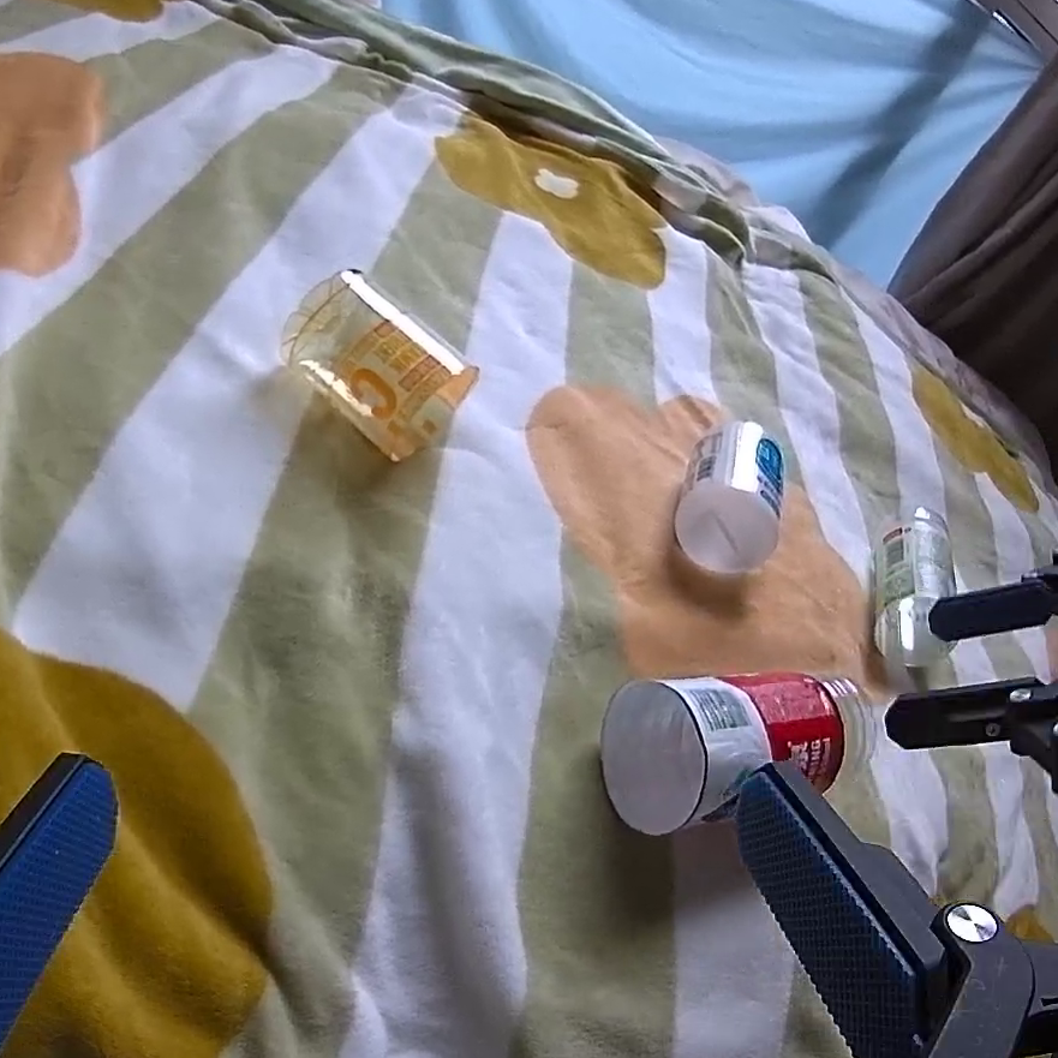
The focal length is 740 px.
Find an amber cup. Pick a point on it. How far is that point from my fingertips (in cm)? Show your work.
Where the fingertips would meet: at (429, 748), depth ≈ 13.1 cm
Amber cup: at (382, 378), depth ≈ 32.1 cm
Ahead = object depth - fingertip depth = 32.1 - 13.1 = 19.0 cm
Right of the fingertips ≈ -2.1 cm
Down from the fingertips ≈ -11.3 cm
Distance = √(ahead² + right² + down²) = √(19.0² + (-2.1)² + (-11.3)²) = 22.2 cm
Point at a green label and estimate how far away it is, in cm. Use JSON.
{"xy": [910, 583], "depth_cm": 40.6}
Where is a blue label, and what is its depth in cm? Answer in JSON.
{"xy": [771, 470], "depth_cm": 39.1}
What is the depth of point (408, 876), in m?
0.233
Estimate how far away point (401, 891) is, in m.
0.229
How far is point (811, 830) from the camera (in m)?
0.091
